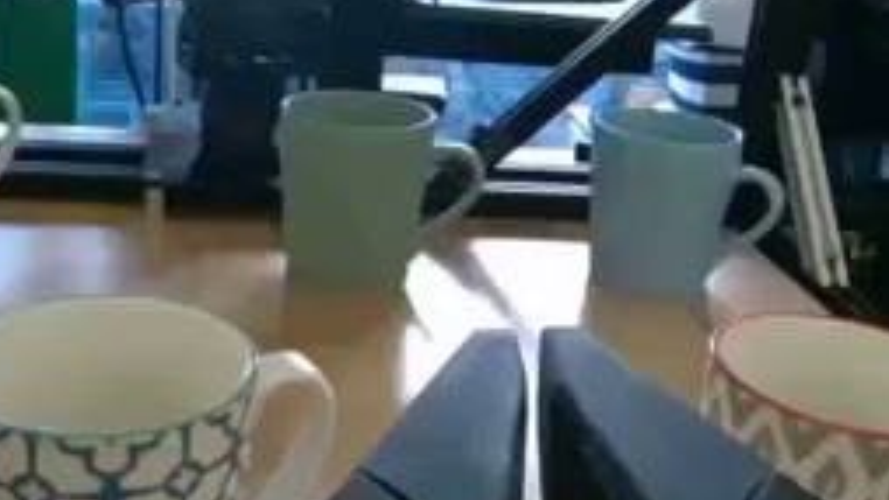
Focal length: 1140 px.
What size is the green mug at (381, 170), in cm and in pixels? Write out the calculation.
True span ≈ 11.7 cm
Edge pixels: (381, 92), (381, 288)
Span in the image = 288 − 92 = 196 px
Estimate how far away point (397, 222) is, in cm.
64.1
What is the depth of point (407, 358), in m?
0.567
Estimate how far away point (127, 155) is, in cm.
78.7
